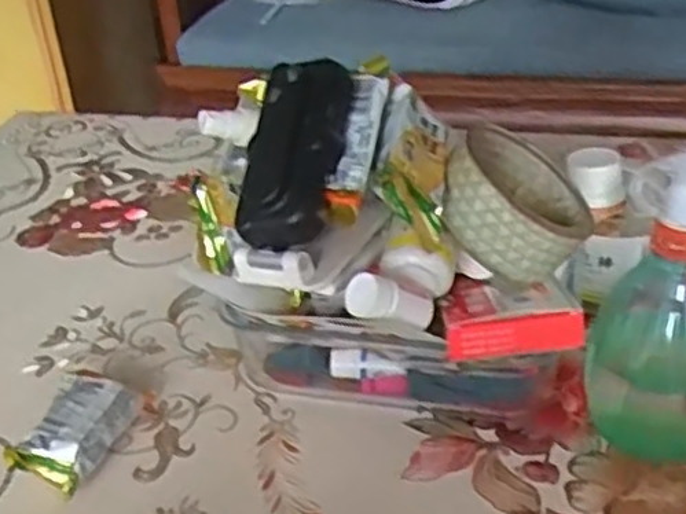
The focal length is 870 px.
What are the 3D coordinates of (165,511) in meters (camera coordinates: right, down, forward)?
(-0.098, 0.141, 0.480)

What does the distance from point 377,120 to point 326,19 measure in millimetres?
1113

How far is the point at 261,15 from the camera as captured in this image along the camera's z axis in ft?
5.017

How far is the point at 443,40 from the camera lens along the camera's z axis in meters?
1.467

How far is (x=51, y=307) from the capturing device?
65.1 centimetres

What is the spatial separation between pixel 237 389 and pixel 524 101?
38.33 inches

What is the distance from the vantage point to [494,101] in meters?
1.404

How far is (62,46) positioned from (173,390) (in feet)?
4.220

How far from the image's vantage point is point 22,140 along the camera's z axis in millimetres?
937

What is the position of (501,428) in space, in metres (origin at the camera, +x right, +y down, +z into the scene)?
(0.094, 0.101, 0.515)

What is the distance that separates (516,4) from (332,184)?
1.152 metres

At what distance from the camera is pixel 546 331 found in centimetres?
45.2

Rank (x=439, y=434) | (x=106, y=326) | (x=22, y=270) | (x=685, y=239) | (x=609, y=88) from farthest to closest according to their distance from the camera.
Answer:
(x=609, y=88) → (x=22, y=270) → (x=106, y=326) → (x=439, y=434) → (x=685, y=239)

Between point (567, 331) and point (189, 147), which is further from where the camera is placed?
point (189, 147)

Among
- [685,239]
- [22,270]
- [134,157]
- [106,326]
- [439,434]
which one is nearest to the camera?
[685,239]

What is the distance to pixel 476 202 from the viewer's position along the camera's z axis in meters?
0.465

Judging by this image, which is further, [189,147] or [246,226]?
[189,147]

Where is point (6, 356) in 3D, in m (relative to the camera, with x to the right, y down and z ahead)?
(-0.232, 0.069, 0.596)

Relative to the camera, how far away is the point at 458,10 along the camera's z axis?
4.920 feet

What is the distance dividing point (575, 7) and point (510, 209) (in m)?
1.103

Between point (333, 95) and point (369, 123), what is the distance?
0.081ft

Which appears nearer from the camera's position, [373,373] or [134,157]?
[373,373]

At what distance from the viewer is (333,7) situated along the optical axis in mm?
1551
